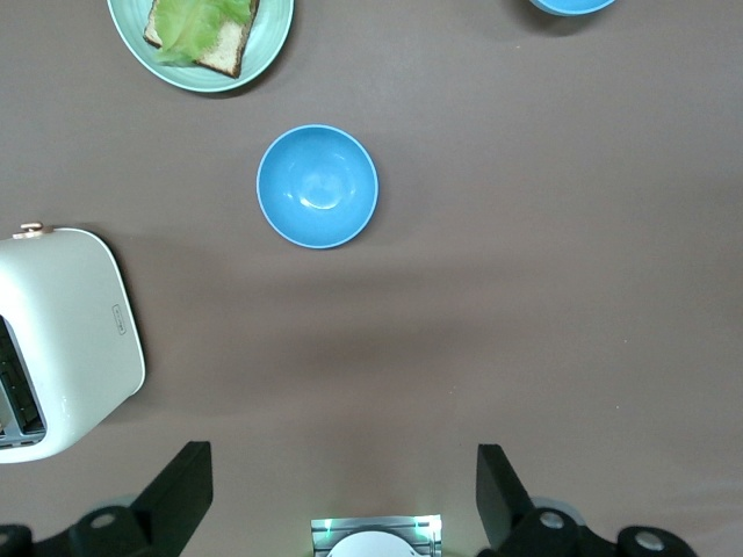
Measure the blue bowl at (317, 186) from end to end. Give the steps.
Actual size ≈ 13.7 cm
Endpoints: (273, 142), (362, 230)
Size in the image = √((362 − 273)² + (230 − 142)²) = 125 px
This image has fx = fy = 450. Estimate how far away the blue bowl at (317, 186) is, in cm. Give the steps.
Distance from the camera = focal length × actual size ÷ size in the image = 450 × 13.7 ÷ 125 = 49.3 cm
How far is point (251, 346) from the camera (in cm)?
60.4
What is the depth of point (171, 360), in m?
0.610
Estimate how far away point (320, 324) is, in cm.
59.6
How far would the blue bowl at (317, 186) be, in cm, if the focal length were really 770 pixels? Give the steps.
Distance from the camera = focal length × actual size ÷ size in the image = 770 × 13.7 ÷ 125 = 84.4 cm
